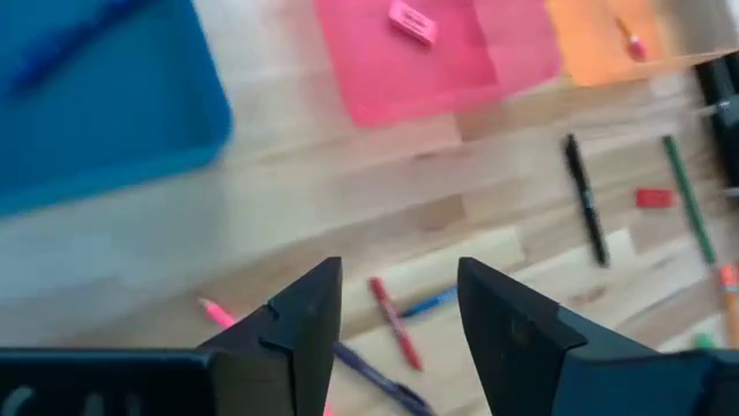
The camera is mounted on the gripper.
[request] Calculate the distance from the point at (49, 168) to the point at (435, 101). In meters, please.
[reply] Approximately 0.307m.
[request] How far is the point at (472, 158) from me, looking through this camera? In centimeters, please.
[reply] Looks like 35.9cm.
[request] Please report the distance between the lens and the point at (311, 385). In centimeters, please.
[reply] Approximately 7.3cm.
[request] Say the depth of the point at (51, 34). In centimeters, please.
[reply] The camera is 25.9cm from the point at (51, 34).
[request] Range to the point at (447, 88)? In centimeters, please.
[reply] I'd estimate 36.0cm.
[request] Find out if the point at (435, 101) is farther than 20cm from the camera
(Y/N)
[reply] Y.
